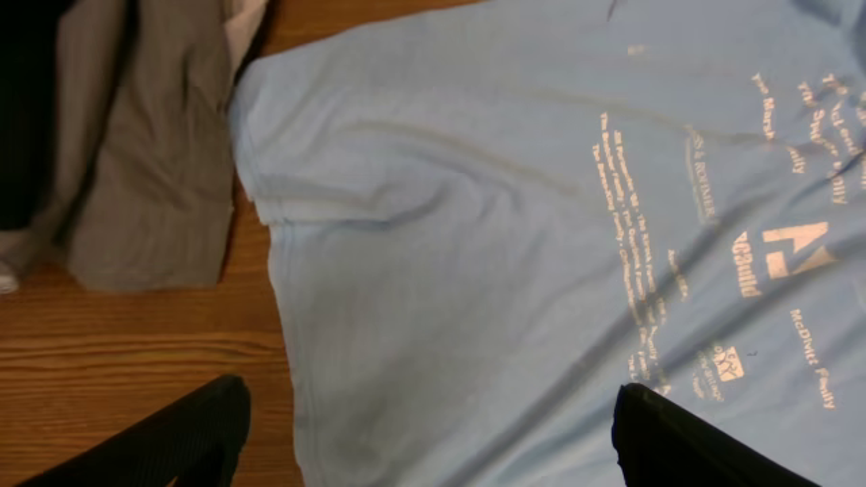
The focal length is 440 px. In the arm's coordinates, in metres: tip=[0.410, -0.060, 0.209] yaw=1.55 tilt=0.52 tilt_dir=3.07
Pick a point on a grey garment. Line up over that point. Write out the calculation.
Grey garment: pixel (551, 175)
Going straight down, the gripper lands at: (422, 311)
Error right in the picture ≈ 0.089 m
Error up in the picture ≈ 0.097 m
Picture right, in the arm's axes = (cos(yaw), sin(yaw)) = (cos(1.55), sin(1.55)) = (0.021, 1.000)
Picture up, in the arm's axes = (-sin(yaw), cos(yaw)) = (-1.000, 0.021)
Move = error right · picture right + error up · picture up = 0.089 · (0.021, 1.000) + 0.097 · (-1.000, 0.021) = (-0.095, 0.091) m
Goal = tip + move = (0.410, -0.060) + (-0.095, 0.091) = (0.315, 0.031) m
Length of the move = √((-0.095)² + 0.091²) = 0.132 m
Lined up before moving (within 0.02 m)? 0.132 ≥ 0.02, so no
